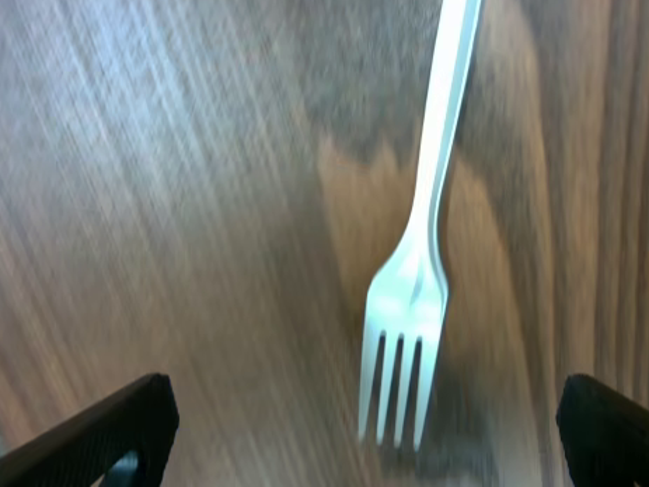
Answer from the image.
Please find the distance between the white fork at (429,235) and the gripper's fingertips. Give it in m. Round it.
approx. 0.07 metres
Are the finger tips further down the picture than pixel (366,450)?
no
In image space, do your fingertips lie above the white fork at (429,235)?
no
